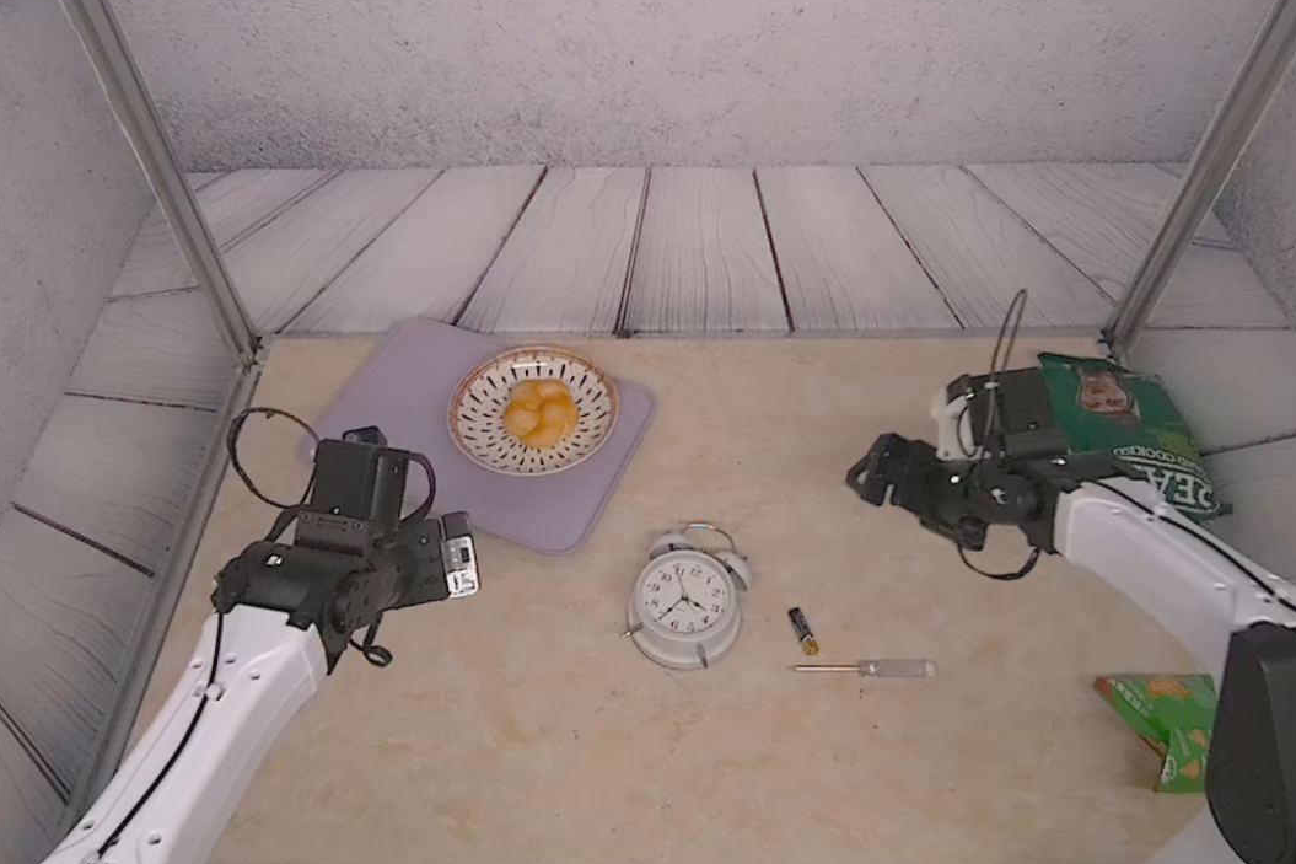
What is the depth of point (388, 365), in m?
1.22
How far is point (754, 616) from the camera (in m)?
0.97
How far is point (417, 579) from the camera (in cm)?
73.4
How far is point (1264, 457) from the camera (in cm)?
100.8
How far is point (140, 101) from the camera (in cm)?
98.8
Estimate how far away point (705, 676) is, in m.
0.92
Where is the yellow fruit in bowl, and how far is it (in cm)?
(543, 413), 110.6 cm
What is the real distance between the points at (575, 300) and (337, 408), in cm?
33.4
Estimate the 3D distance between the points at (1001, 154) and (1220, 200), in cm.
26.0
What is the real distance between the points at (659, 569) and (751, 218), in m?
0.45
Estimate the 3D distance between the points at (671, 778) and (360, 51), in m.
0.80
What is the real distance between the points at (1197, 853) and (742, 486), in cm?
59.4
